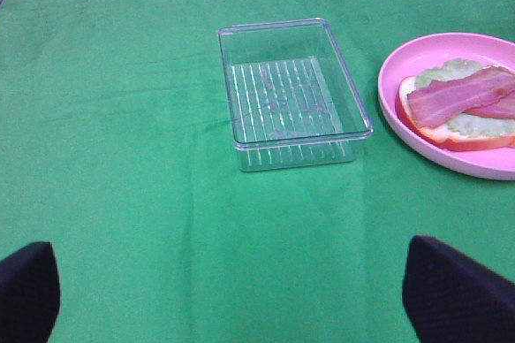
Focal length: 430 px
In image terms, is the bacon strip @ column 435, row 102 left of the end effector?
no
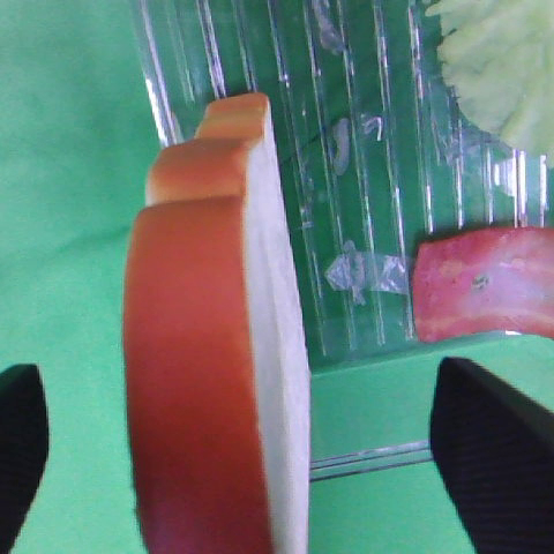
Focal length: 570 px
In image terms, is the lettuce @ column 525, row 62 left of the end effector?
no
